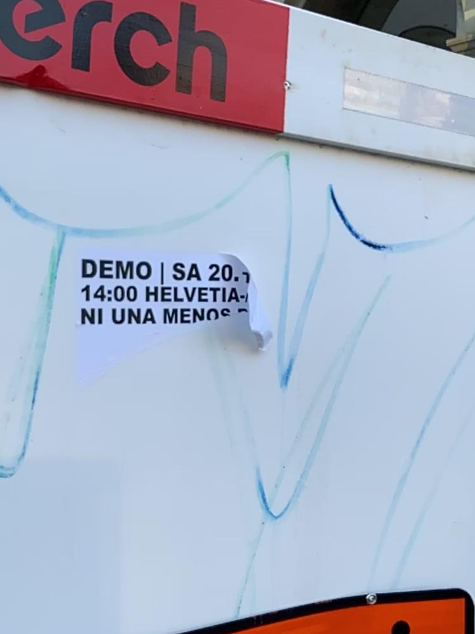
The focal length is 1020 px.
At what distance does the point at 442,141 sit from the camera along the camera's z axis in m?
1.35

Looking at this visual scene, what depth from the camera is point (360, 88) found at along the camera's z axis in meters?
1.27

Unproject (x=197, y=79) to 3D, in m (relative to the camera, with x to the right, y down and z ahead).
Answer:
(-0.04, -0.26, 1.12)

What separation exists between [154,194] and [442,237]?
463 mm

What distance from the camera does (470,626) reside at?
1.40 meters

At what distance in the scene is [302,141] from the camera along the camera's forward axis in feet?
4.05

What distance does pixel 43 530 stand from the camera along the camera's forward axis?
104 cm

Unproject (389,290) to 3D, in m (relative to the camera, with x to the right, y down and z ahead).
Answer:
(0.20, -0.04, 1.32)

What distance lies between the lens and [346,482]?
51.2 inches

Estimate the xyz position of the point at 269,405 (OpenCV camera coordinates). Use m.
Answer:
(0.04, 0.10, 1.22)

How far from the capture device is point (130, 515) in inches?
43.6

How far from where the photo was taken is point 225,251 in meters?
1.18

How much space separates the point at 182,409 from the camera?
115 centimetres

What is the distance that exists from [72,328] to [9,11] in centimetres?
32
